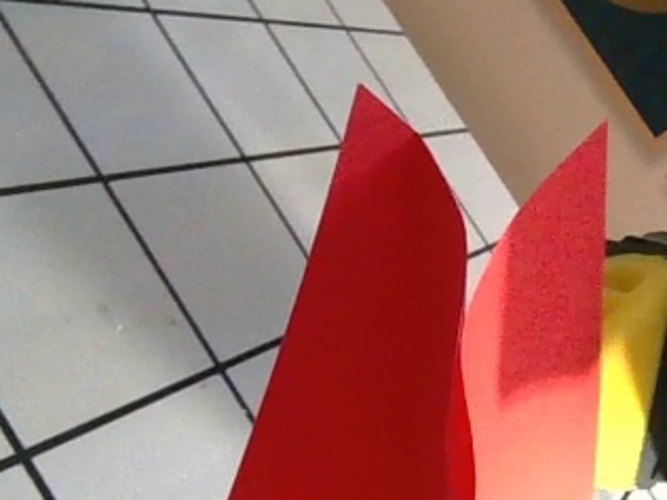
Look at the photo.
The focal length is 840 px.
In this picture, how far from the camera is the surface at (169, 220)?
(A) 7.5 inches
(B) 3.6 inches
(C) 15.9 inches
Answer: C
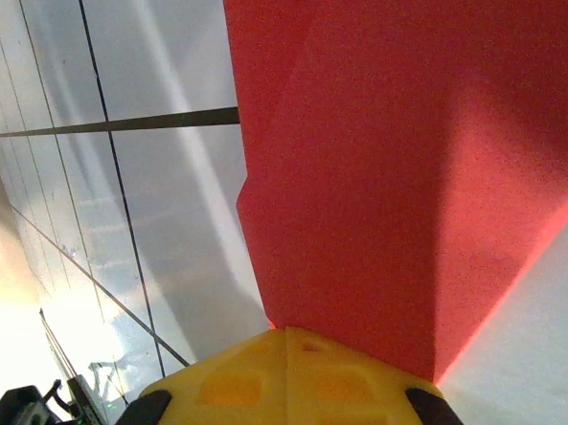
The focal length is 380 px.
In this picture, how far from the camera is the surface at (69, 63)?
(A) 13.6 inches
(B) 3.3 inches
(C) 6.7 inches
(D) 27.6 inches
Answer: C
